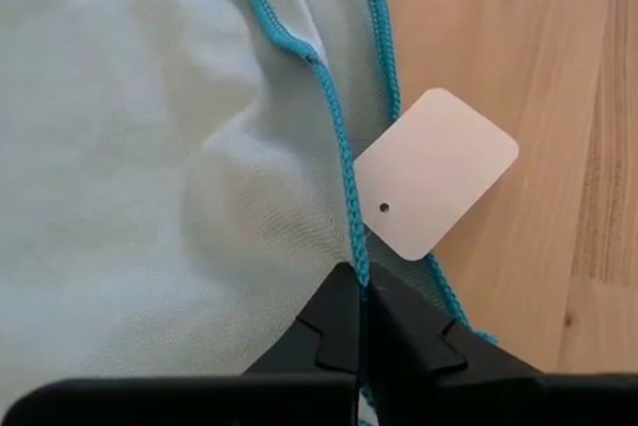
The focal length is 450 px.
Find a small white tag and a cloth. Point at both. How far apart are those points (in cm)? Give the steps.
Small white tag: pixel (430, 165), depth ≈ 14.7 cm
Cloth: pixel (110, 239), depth ≈ 15.0 cm
Gap across the image ≈ 10.9 cm
Depth gap = 15.0 - 14.7 = 0.3 cm
Total distance = sqrt(gap across the image^2 + depth gap^2) = sqrt(10.9^2 + 0.3^2) = 10.9 cm
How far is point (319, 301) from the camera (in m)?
0.082
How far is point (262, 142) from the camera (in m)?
0.150
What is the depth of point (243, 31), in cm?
16.2
